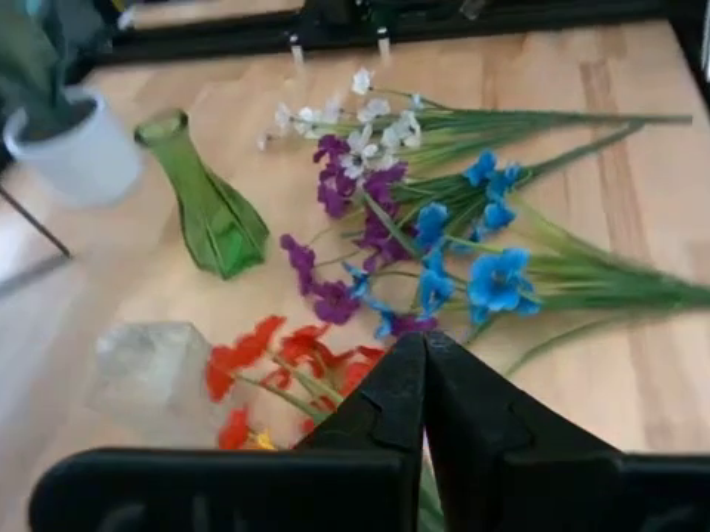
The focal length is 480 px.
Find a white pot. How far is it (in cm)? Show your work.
Location: (86, 161)
Opposite edges: (40, 175), (116, 119)
Apparent size = √((116 − 40)² + (175 − 119)²) = 94 px
Actual size ≈ 8.7 cm
Depth = focal length × actual size ÷ apparent size = 480 × 8.7 ÷ 94 = 44.4 cm
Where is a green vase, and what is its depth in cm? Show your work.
Location: (224, 228)
Opposite edges: (164, 113), (242, 269)
Apparent size = √((242 − 164)² + (269 − 113)²) = 174 px
Actual size ≈ 13.0 cm
Depth = focal length × actual size ÷ apparent size = 480 × 13.0 ÷ 174 = 35.9 cm
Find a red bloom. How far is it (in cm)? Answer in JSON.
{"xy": [234, 433], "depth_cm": 29.2}
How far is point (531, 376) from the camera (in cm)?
29.9
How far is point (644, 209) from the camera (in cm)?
36.2
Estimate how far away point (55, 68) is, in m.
0.409
